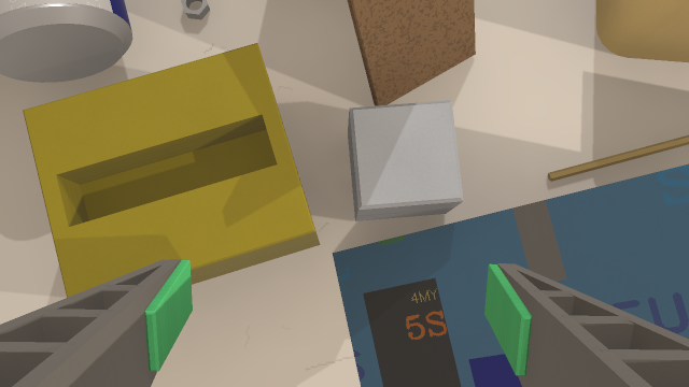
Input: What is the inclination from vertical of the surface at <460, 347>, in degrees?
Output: 64
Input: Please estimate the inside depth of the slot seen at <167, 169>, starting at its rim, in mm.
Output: 17
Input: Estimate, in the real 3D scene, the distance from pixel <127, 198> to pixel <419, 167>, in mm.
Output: 97
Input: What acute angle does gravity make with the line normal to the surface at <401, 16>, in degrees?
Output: 65
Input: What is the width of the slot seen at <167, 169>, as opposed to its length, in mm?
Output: 17
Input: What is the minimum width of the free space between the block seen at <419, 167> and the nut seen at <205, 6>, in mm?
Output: 77
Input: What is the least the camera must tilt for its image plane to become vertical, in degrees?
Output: 81
